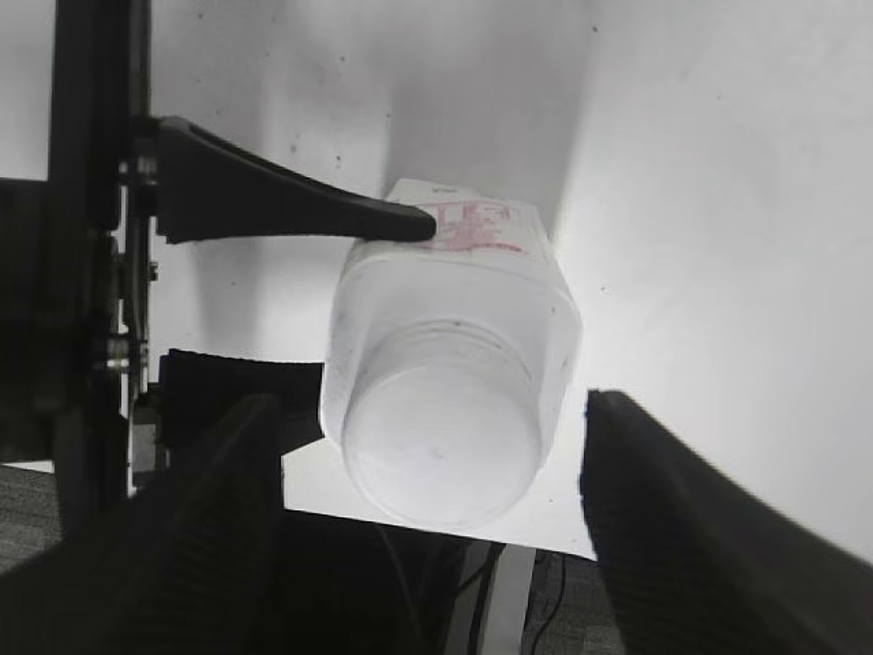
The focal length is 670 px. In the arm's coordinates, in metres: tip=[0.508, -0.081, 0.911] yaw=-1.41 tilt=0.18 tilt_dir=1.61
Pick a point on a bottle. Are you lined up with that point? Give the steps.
Bottle: at (456, 326)
Where the gripper would land: (441, 414)
Offset right in the image ≈ 0.001 m
Offset up in the image ≈ 0.010 m
Image right, in the arm's axes = (cos(yaw), sin(yaw)) = (cos(-1.41), sin(-1.41)) = (0.160, -0.987)
Image up, in the arm's axes = (-sin(yaw), cos(yaw)) = (0.987, 0.160)
Move = offset right * image right + offset up * image up = 0.001 * (0.160, -0.987) + 0.010 * (0.987, 0.160) = (0.010, 0.001) m
New position = tip + move = (0.508, -0.081) + (0.010, 0.001) = (0.518, -0.080) m
Distance to move = sqrt(0.010^2 + 0.001^2) = 0.010 m
Lined up (within 0.02 m)? 0.010 < 0.02, so yes
